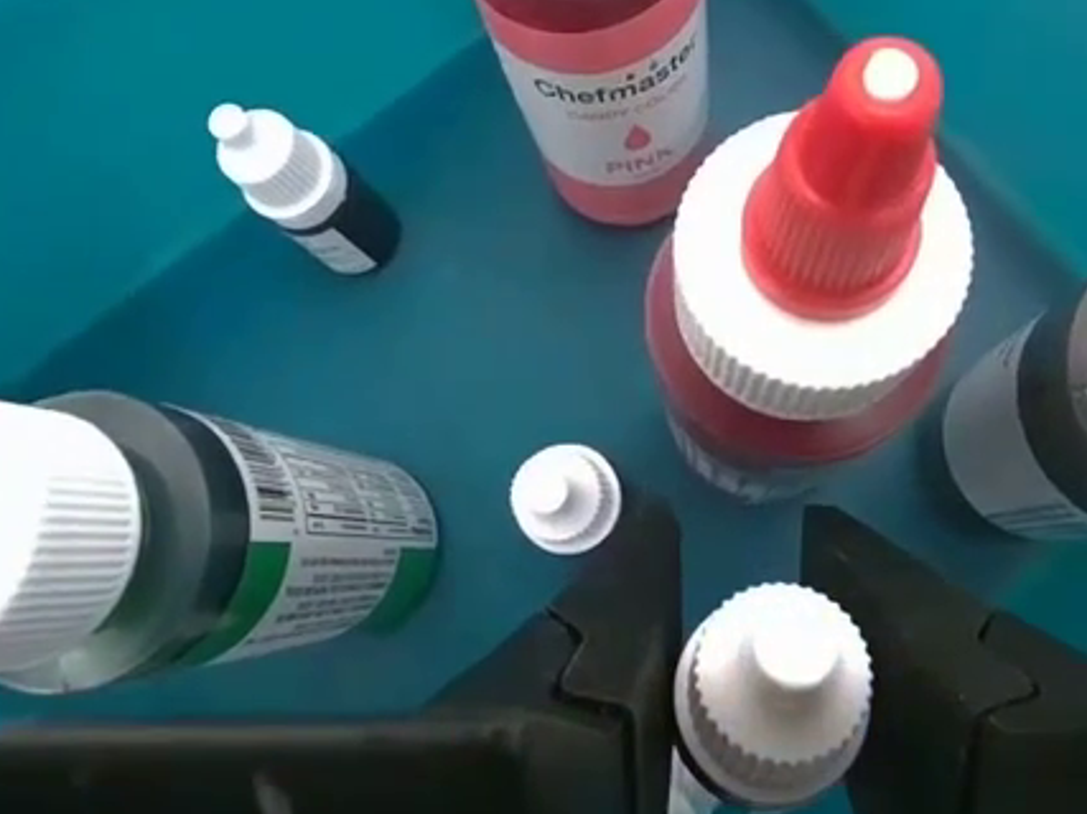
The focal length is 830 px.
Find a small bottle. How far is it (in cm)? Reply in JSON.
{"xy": [306, 189], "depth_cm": 14.9}
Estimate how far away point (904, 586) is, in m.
0.080
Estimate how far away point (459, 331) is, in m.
0.177
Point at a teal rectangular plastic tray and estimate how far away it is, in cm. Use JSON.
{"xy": [62, 265], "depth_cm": 16.5}
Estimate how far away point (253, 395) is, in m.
0.177
